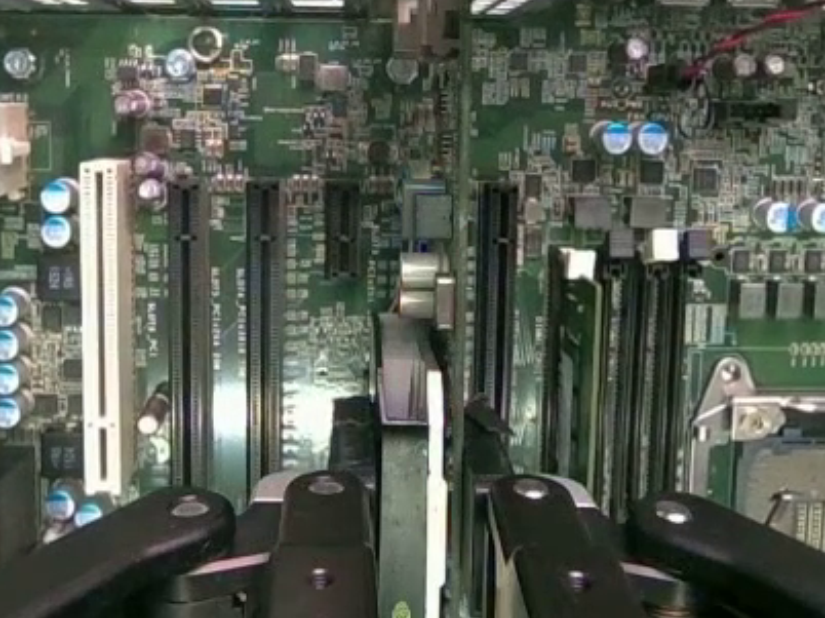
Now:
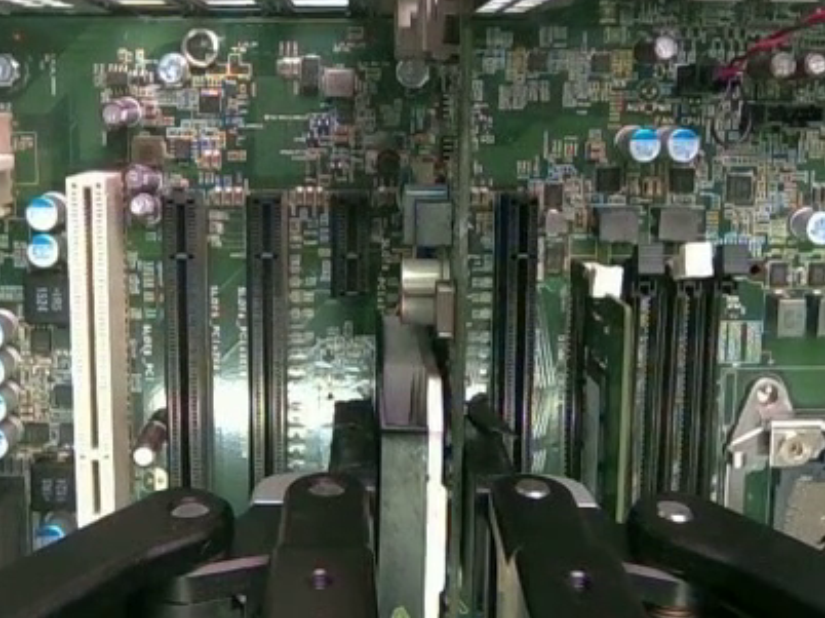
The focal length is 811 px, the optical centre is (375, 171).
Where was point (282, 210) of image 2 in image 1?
[279, 196]
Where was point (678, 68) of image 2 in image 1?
[648, 68]
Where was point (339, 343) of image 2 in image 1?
[331, 322]
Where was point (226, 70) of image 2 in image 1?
[229, 66]
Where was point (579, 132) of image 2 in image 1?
[557, 126]
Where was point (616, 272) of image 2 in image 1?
[589, 255]
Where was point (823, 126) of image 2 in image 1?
[783, 123]
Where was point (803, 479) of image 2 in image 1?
[763, 452]
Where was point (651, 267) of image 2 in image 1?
[622, 252]
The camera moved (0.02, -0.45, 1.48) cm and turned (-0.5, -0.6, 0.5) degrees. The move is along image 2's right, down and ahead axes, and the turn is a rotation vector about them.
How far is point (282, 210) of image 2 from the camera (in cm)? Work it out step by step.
Match in image 1: (279, 196)
Lens distortion: small
With the camera's turn undone = (279, 196) rotated by (0.5, 0.6, -0.5) degrees = (288, 190)
Shift in y = 190 - 210 = -20 px
Pixels from centre = 190 - 171 = 19 px
Depth = (focal length * move down - pixels from centre * move ahead) / shift = (811 * (-0.45) - 19 * 1.48) / (-20) = (-364.95 - 28.12) / (-20) = -393.07 / (-20) = 19.7 cm
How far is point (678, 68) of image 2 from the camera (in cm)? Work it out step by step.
Match in image 1: (648, 68)
Lens distortion: small
With the camera's turn undone = (648, 68) rotated by (0.5, 0.6, -0.5) degrees = (657, 58)
Shift in x = 657 - 678 = -21 px
Pixels from centre = 657 - 375 = 282 px
Depth = (focal length * move right - pixels from centre * move ahead) / shift = (811 * 0.02 - 282 * 1.48) / (-21) = (16.22 - 417.36) / (-21) = -401.14 / (-21) = 19.1 cm
